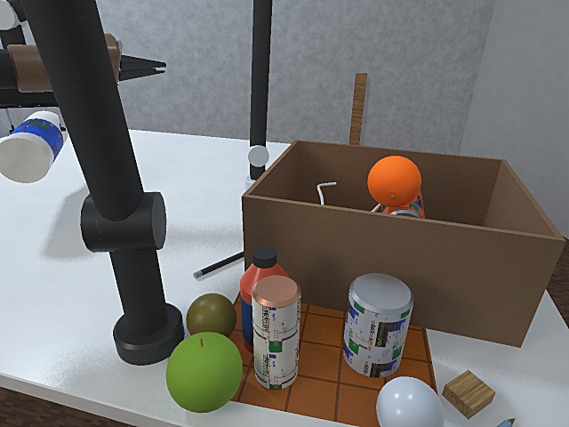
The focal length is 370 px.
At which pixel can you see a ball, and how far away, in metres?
(212, 315), 0.466 metres

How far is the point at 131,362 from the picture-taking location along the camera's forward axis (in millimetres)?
463

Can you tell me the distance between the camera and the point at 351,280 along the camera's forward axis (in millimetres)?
530

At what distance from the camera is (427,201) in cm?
74.7

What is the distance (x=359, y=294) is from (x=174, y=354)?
0.707 ft

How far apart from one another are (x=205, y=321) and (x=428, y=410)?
0.266 meters

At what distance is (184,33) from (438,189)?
236.7 cm

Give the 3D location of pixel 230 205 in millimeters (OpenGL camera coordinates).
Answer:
(-128, 18, -878)

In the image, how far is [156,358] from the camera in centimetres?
46.4

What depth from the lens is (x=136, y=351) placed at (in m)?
0.452

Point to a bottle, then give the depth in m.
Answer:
[32, 148], 0.681 m

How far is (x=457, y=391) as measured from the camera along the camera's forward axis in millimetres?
418

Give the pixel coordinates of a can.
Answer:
(276, 331)

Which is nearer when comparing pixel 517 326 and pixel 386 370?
pixel 386 370

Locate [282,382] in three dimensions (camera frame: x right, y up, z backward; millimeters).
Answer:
(-3, -197, -429)

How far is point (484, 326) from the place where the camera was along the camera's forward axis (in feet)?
1.645

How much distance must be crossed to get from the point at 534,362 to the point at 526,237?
0.177m

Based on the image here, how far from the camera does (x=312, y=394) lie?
43.4 cm

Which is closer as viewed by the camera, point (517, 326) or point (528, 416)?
point (528, 416)

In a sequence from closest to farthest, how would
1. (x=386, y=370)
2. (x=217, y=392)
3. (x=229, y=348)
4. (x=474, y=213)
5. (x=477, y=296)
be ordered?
1. (x=217, y=392)
2. (x=229, y=348)
3. (x=386, y=370)
4. (x=477, y=296)
5. (x=474, y=213)
